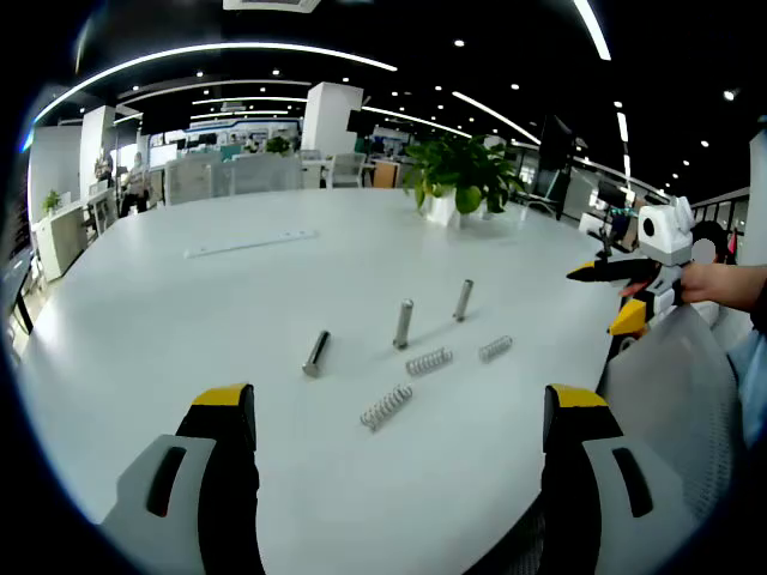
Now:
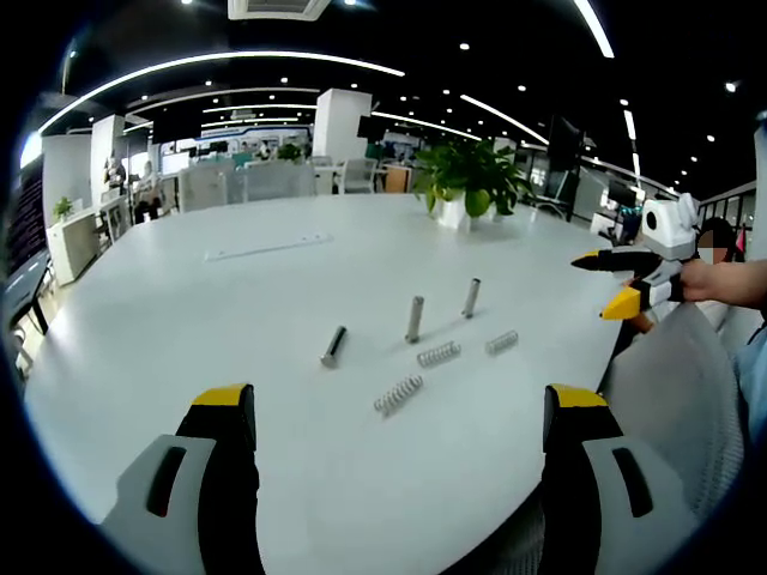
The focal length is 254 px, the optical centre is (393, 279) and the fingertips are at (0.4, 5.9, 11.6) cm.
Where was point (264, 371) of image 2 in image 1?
[251, 373]
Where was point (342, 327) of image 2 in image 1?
[325, 332]
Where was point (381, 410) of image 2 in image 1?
[368, 424]
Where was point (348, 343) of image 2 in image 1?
[332, 349]
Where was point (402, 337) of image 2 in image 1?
[389, 342]
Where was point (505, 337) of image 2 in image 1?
[498, 342]
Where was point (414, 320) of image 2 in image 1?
[402, 325]
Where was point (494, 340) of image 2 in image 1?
[487, 346]
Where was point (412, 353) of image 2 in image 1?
[401, 361]
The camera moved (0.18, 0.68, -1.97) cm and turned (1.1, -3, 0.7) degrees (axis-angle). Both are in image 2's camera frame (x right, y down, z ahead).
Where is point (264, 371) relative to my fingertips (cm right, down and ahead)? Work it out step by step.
Match in image 1: (251, 373)
Lens distortion: too large to triangulate
Depth by eye ~ 22.3 cm
Right of the camera ~ -13.3 cm
Down from the camera ~ 9.4 cm
From the fingertips = (right, down, depth) - fingertips = (-13.3, 9.4, 22.3) - (0.4, 5.9, 11.6) = (-13.7, 3.5, 10.7) cm
Between the fingers? no
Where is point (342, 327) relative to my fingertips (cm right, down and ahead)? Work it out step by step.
Match in image 1: (325, 332)
Lens distortion: small
Without the rotation = (325, 332) rotated by (-1.1, 3, -0.7) degrees = (339, 337)
Disparity in y = 337 - 327 = 10 px
Pixels from centre = 337 - 279 = 58 px
Depth = (focal length * move down - pixels from centre * move ahead) / disparity = (254 * 0.68 - 58 * (-1.97)) / 10 = (172.72 - (-114.26)) / 10 = 286.98 / 10 = 28.7 cm
Right of the camera ~ -6.0 cm
Down from the camera ~ 5.6 cm
From the fingertips = (right, down, depth) - fingertips = (-6.0, 5.6, 28.7) - (0.4, 5.9, 11.6) = (-6.4, -0.3, 17.1) cm
Between the fingers? no
